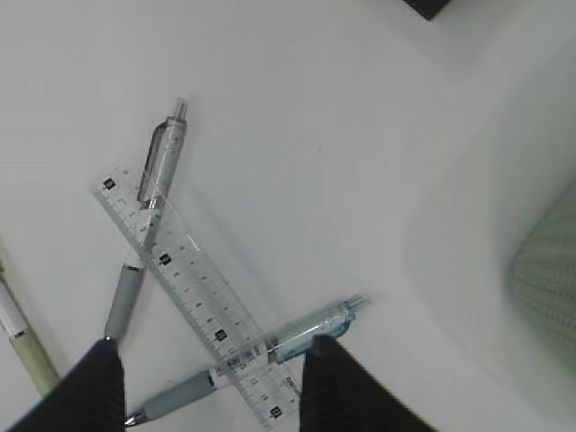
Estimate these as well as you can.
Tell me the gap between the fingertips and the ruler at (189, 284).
Roughly 185 mm.
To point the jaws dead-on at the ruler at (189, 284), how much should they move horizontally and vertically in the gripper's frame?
Left: 7 mm, down: 78 mm.
